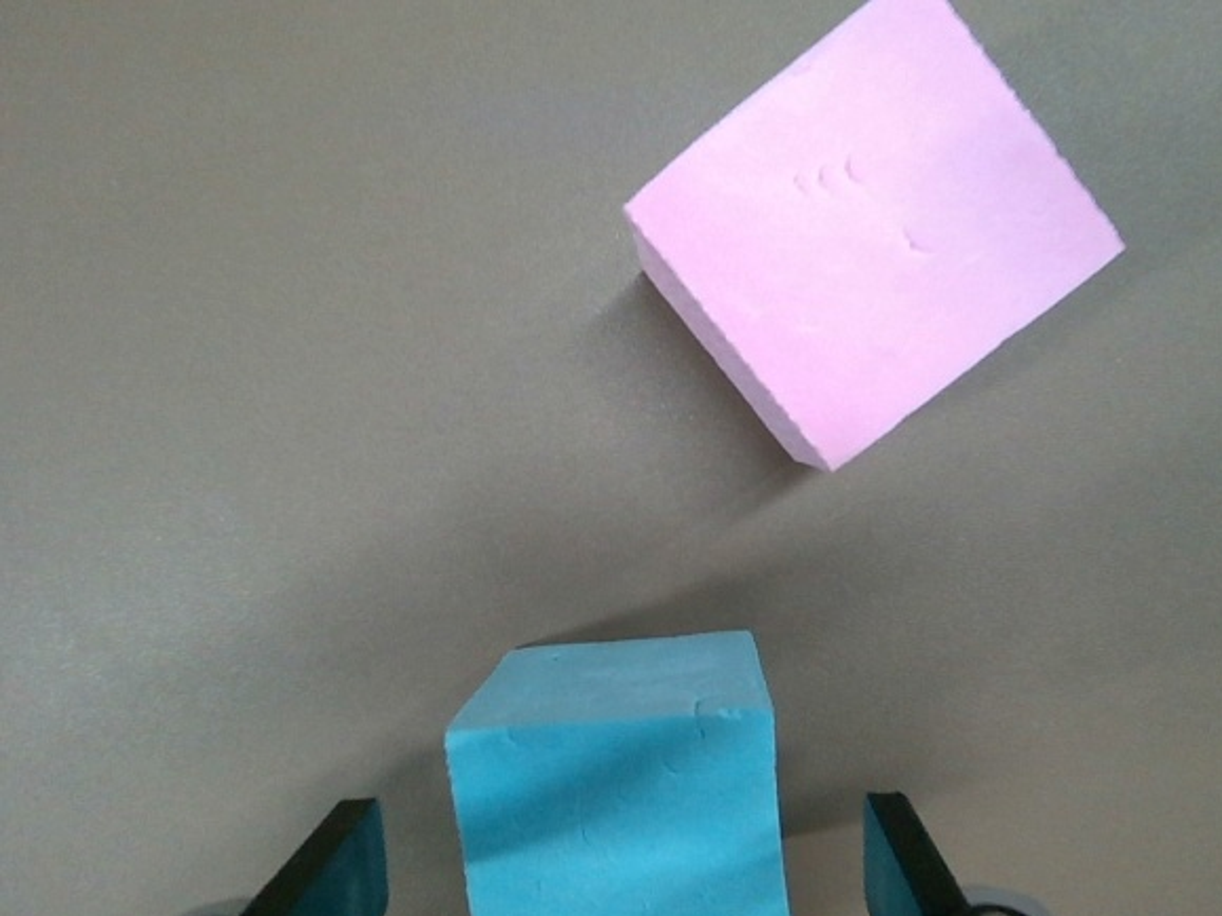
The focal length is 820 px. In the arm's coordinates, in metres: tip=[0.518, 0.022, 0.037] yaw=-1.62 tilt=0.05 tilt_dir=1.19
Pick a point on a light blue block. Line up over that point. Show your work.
Light blue block: pixel (623, 845)
Going straight down, the gripper lands at: (626, 807)
Gap right in the picture ≈ 0.001 m
Gap up in the picture ≈ 0.000 m
Picture right, in the arm's axes = (cos(yaw), sin(yaw)) = (cos(-1.62), sin(-1.62)) = (-0.049, -0.999)
Picture up, in the arm's axes = (-sin(yaw), cos(yaw)) = (0.999, -0.049)
Move = gap right · picture right + gap up · picture up = 0.001 · (-0.049, -0.999) + 0.000 · (0.999, -0.049) = (0.000, -0.001) m
New position = tip + move = (0.518, 0.022) + (0.000, -0.001) = (0.518, 0.021) m
Distance to move = √(0.000² + (-0.001)²) = 0.001 m
Lined up before the move (within 0.02 m)? 0.001 < 0.02, so yes
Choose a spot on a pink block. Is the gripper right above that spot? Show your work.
Pink block: pixel (872, 250)
Going straight down, the gripper lands at: (626, 807)
Gap right in the picture ≈ 0.045 m
Gap up in the picture ≈ 0.105 m
Picture right, in the arm's axes = (cos(yaw), sin(yaw)) = (cos(-1.62), sin(-1.62)) = (-0.049, -0.999)
Picture up, in the arm's axes = (-sin(yaw), cos(yaw)) = (0.999, -0.049)
Move = gap right · picture right + gap up · picture up = 0.045 · (-0.049, -0.999) + 0.105 · (0.999, -0.049) = (0.103, -0.050) m
New position = tip + move = (0.518, 0.022) + (0.103, -0.050) = (0.621, -0.028) m
Distance to move = √(0.103² + (-0.050)²) = 0.114 m
Lined up (within 0.02 m)? 0.114 ≥ 0.02, so no
